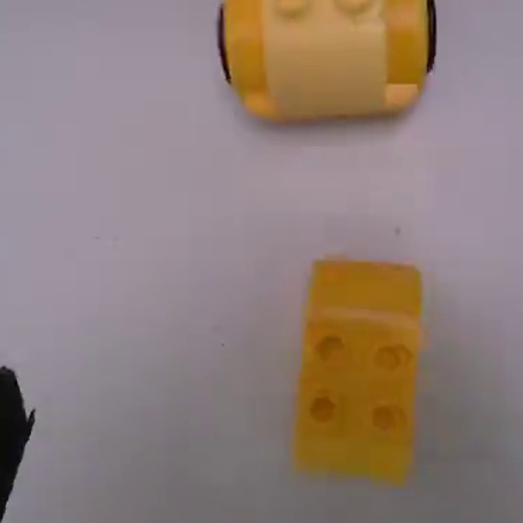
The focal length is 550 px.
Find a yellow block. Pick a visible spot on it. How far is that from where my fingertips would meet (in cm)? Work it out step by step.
Where the fingertips would meet: pixel (294, 396), depth ≈ 9.5 cm
Yellow block: pixel (361, 329), depth ≈ 14.6 cm
Ahead = object depth - fingertip depth = 14.6 - 9.5 = 5.1 cm
Right of the fingertips ≈ 1.8 cm
Down from the fingertips ≈ 0.1 cm
Total distance = √(ahead² + right² + down²) = √(5.1² + 1.8² + 0.1²) = 5.4 cm
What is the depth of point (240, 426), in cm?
17.1
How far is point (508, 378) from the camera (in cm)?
16.4
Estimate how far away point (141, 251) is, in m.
0.180
